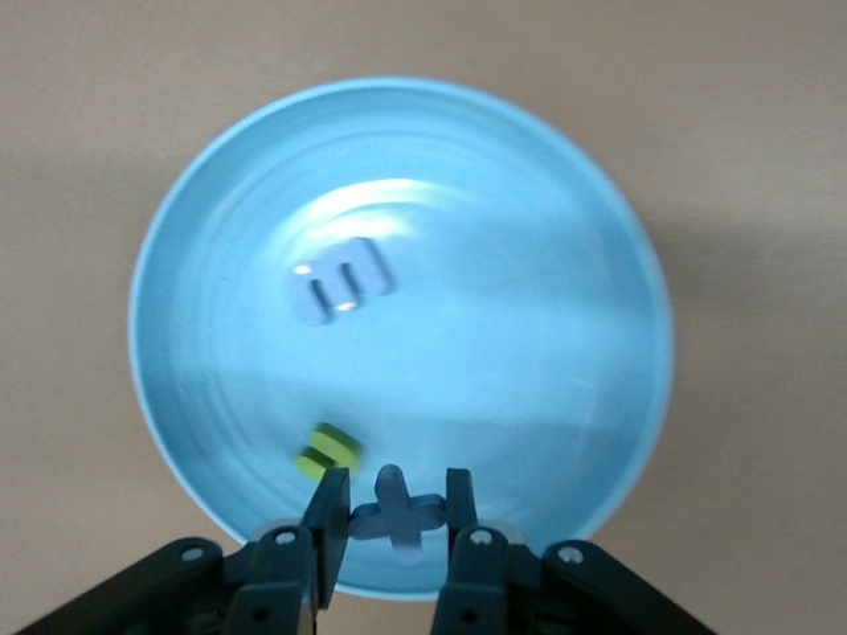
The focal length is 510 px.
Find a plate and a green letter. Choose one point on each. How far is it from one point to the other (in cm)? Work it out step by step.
Plate: pixel (530, 332), depth ≈ 20.3 cm
Green letter: pixel (327, 451), depth ≈ 21.5 cm
Offset across the image ≈ 9.6 cm
Depth offset = 21.5 - 20.3 = 1.2 cm
Distance = √(offset across the image² + depth offset²) = √(9.6² + 1.2²) = 9.7 cm
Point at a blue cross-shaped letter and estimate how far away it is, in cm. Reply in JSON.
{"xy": [393, 517], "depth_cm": 14.1}
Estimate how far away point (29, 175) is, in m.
0.212
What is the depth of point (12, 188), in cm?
21.4
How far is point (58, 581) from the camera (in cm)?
26.0
